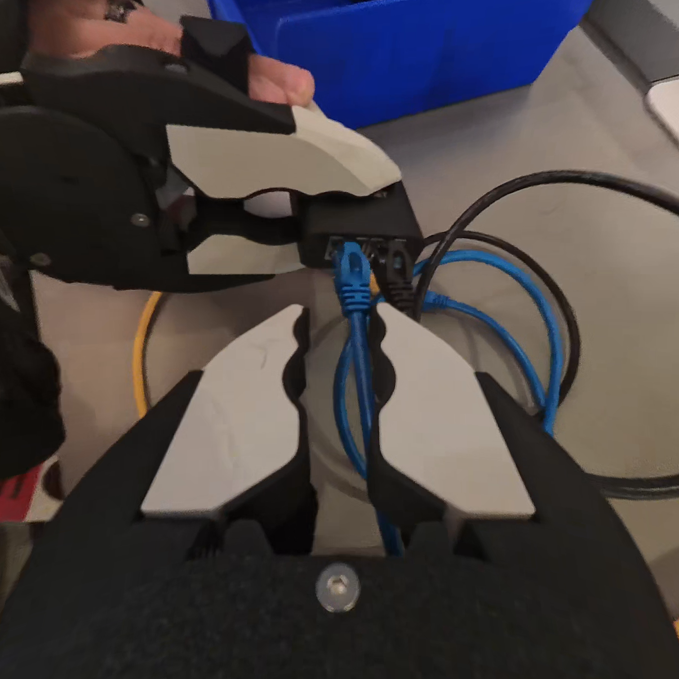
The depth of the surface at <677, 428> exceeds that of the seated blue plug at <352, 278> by 5 in.
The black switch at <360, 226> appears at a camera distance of 6 in.
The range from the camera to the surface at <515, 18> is 11 in.
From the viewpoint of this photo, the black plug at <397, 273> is 6 in away.
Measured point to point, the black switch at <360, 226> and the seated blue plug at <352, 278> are 1 in apart.
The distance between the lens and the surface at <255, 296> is 10 in.
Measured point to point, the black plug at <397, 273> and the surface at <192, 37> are 4 in apart.
